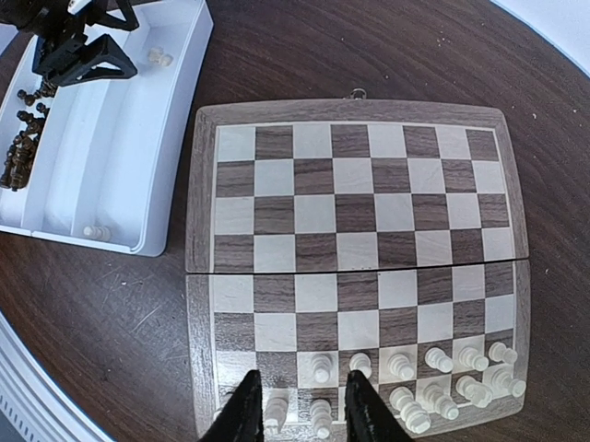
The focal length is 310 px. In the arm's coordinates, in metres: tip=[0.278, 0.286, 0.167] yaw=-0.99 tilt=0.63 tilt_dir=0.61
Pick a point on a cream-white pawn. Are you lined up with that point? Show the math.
Cream-white pawn: pixel (477, 393)
Going straight down, the gripper lands at: (308, 331)
Offset right in the image ≈ 0.123 m
Offset up in the image ≈ -0.055 m
Image right, in the arm's axes = (cos(yaw), sin(yaw)) = (cos(-0.99), sin(-0.99)) = (0.549, -0.836)
Image up, in the arm's axes = (-sin(yaw), cos(yaw)) = (0.836, 0.549)
Move = offset right * image right + offset up * image up = 0.123 * (0.549, -0.836) + (-0.055) * (0.836, 0.549) = (0.022, -0.133) m
Goal = tip + move = (0.278, 0.286) + (0.022, -0.133) = (0.300, 0.153) m
Distance to move = sqrt(0.022^2 + (-0.133)^2) = 0.135 m
Lined up (within 0.02 m)? 0.135 >= 0.02, so no
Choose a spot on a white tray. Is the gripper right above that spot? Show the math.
White tray: pixel (105, 166)
Going straight down, the gripper lands at: (308, 331)
Offset right in the image ≈ -0.199 m
Offset up in the image ≈ 0.145 m
Image right, in the arm's axes = (cos(yaw), sin(yaw)) = (cos(-0.99), sin(-0.99)) = (0.549, -0.836)
Image up, in the arm's axes = (-sin(yaw), cos(yaw)) = (0.836, 0.549)
Move = offset right * image right + offset up * image up = -0.199 * (0.549, -0.836) + 0.145 * (0.836, 0.549) = (0.012, 0.246) m
Goal = tip + move = (0.278, 0.286) + (0.012, 0.246) = (0.290, 0.532) m
Distance to move = sqrt(0.012^2 + 0.246^2) = 0.246 m
Lined up (within 0.02 m)? 0.246 >= 0.02, so no
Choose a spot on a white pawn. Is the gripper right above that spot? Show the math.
White pawn: pixel (435, 358)
Going straight down, the gripper lands at: (308, 331)
Offset right in the image ≈ 0.094 m
Offset up in the image ≈ -0.026 m
Image right, in the arm's axes = (cos(yaw), sin(yaw)) = (cos(-0.99), sin(-0.99)) = (0.549, -0.836)
Image up, in the arm's axes = (-sin(yaw), cos(yaw)) = (0.836, 0.549)
Move = offset right * image right + offset up * image up = 0.094 * (0.549, -0.836) + (-0.026) * (0.836, 0.549) = (0.030, -0.093) m
Goal = tip + move = (0.278, 0.286) + (0.030, -0.093) = (0.308, 0.193) m
Distance to move = sqrt(0.030^2 + (-0.093)^2) = 0.098 m
Lined up (within 0.02 m)? 0.098 >= 0.02, so no
